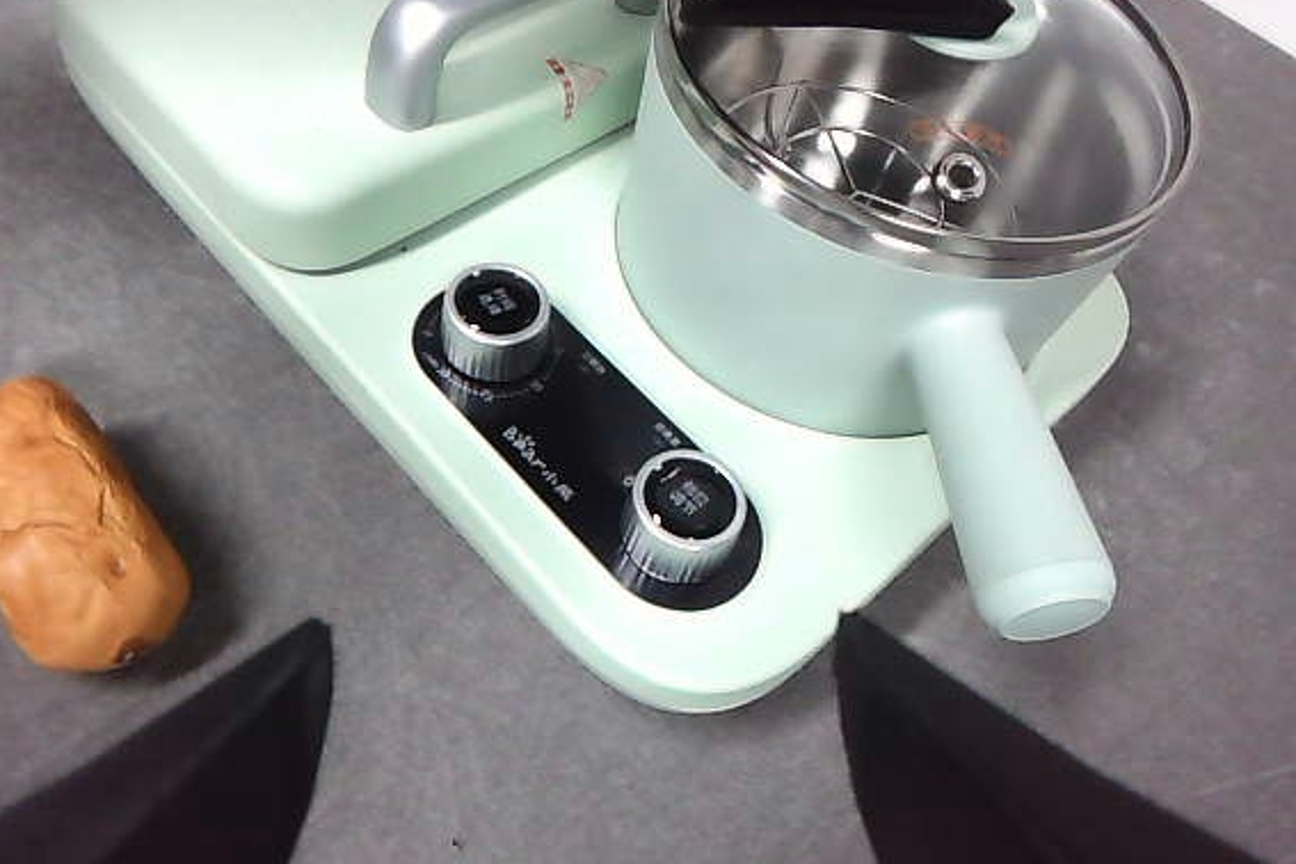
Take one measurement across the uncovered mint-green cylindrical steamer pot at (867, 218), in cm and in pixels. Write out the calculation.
True size ≈ 14.5 cm
Edges: (623, 194), (1100, 280)
Apparent size = √((1100 − 623)² + (280 − 194)²) = 485 px
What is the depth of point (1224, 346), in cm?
45.9
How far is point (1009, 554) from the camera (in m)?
0.24
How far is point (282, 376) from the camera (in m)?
0.38
